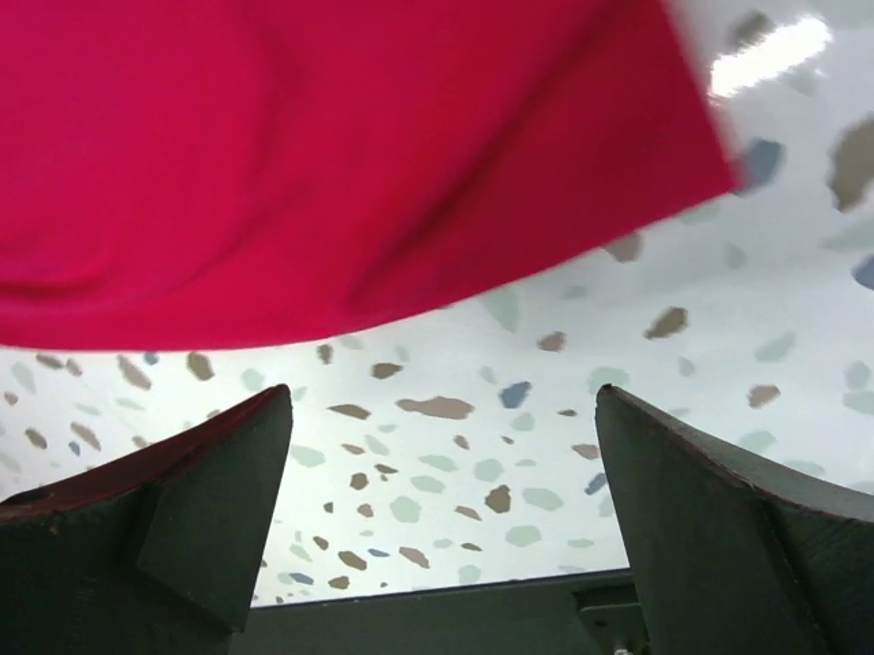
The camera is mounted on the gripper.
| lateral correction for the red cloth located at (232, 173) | Left. |
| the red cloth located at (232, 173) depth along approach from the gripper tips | 2.7 inches. |
